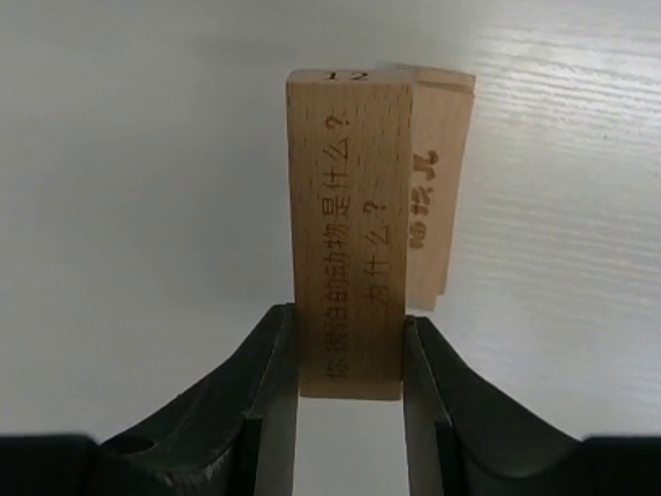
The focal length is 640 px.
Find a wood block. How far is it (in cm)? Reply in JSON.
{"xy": [345, 115], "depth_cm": 12.4}
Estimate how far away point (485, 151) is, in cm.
26.1
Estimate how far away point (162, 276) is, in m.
0.291
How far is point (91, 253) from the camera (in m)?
0.292
